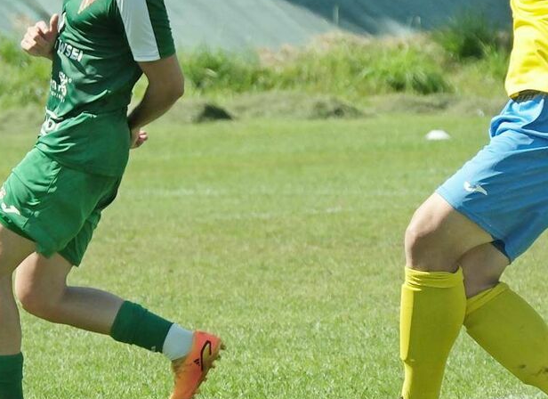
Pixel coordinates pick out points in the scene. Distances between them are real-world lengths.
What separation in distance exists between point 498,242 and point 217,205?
1891cm

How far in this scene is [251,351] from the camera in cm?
1699

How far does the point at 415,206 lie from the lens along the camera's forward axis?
2985 centimetres

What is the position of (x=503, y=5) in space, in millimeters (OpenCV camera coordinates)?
(3999, -3377, 64506)

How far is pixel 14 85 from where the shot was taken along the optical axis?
2018 inches

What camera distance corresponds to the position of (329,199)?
3114 centimetres

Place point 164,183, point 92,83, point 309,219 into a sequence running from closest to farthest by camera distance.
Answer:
point 92,83 → point 309,219 → point 164,183

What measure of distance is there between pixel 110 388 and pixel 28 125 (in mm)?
29935

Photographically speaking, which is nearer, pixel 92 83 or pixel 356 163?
pixel 92 83

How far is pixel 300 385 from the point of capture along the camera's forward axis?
15.3 meters

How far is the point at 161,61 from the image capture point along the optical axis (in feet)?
44.5

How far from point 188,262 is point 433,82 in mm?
32248

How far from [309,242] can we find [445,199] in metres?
14.1

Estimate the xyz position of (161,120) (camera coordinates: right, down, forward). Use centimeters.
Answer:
(-137, -96, 4515)

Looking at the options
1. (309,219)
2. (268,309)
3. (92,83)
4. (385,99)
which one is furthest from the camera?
(385,99)

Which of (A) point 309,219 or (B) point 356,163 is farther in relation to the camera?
(B) point 356,163

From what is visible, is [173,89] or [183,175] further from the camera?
[183,175]

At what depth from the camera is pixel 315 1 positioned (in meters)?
61.1

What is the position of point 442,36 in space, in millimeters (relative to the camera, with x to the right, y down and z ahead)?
(2727, -2640, 59793)

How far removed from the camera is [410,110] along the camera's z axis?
49898 millimetres

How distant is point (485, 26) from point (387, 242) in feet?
114

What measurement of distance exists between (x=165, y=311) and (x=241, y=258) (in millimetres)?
4324

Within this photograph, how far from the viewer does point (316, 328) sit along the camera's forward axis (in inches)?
717
